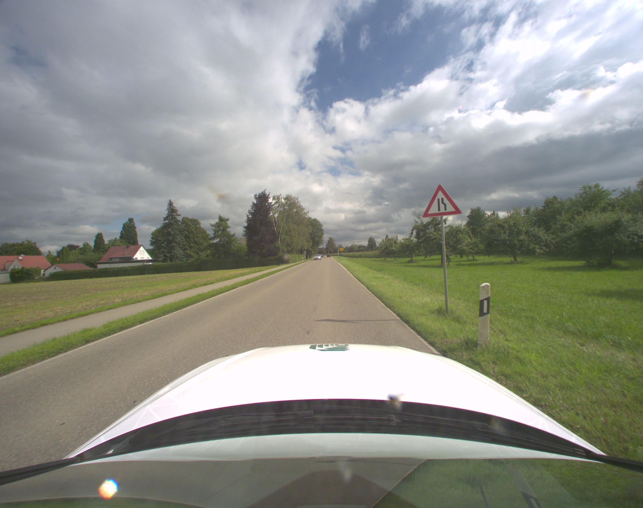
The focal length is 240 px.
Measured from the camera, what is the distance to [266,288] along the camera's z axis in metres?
11.1

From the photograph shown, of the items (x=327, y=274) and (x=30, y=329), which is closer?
(x=30, y=329)

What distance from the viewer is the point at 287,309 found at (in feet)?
21.8

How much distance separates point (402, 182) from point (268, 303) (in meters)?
5.17

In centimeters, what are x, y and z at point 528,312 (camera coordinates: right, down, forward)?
(461, 135, 548)

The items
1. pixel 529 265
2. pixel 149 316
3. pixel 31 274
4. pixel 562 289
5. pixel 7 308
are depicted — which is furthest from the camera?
pixel 31 274

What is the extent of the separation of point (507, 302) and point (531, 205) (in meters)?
69.8

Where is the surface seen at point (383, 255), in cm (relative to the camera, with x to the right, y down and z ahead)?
(1433, 67, 6046)

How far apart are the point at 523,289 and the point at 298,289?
8.78 m

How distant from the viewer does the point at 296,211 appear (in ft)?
247

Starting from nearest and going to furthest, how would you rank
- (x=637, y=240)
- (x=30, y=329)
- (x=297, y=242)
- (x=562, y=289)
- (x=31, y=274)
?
(x=30, y=329), (x=562, y=289), (x=637, y=240), (x=297, y=242), (x=31, y=274)

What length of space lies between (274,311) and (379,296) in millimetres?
3645

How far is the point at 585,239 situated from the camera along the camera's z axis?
2092 cm

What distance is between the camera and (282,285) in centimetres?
1215

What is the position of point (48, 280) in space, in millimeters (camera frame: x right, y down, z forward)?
(-84123, 8467, 72916)

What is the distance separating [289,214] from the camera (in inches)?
2912

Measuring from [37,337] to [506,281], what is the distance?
1821 centimetres

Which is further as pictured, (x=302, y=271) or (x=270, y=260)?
(x=270, y=260)

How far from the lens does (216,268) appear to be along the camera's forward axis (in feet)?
214

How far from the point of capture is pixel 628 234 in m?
18.3

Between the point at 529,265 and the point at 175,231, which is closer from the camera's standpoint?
the point at 529,265

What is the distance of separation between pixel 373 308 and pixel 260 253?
61.5 meters

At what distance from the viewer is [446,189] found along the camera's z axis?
18.8 feet
